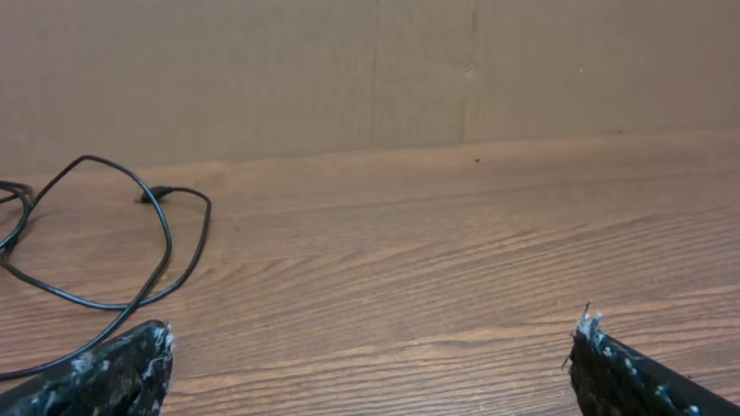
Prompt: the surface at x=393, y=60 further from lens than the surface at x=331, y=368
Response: Yes

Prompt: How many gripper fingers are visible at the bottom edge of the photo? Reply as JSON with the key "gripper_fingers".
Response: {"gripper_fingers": 2}

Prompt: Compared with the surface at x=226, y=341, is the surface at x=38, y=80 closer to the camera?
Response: No

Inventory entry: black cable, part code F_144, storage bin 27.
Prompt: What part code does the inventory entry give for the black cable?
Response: F_144

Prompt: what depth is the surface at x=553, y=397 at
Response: It's roughly 275 mm from the lens.

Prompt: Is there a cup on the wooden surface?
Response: No, there is no cup on the wooden surface.

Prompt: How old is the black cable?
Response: Can't tell from the photo.

